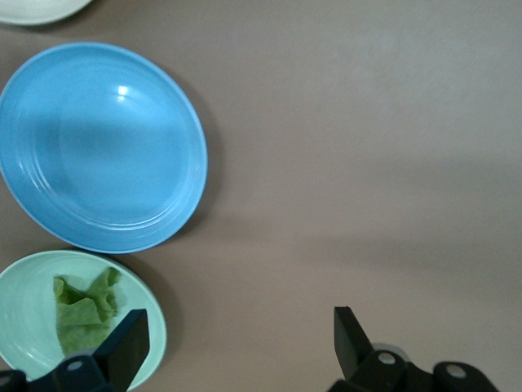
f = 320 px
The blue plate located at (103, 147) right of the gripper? No
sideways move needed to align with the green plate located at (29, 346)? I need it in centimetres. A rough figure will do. Should be 27 cm to the left.
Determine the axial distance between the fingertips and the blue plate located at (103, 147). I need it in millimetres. Approx. 163 mm.
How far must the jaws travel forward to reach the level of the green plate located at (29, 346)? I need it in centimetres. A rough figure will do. 20 cm along the approach axis.
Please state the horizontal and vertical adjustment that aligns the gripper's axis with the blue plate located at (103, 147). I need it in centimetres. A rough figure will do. It's 15 cm to the left and 9 cm up.
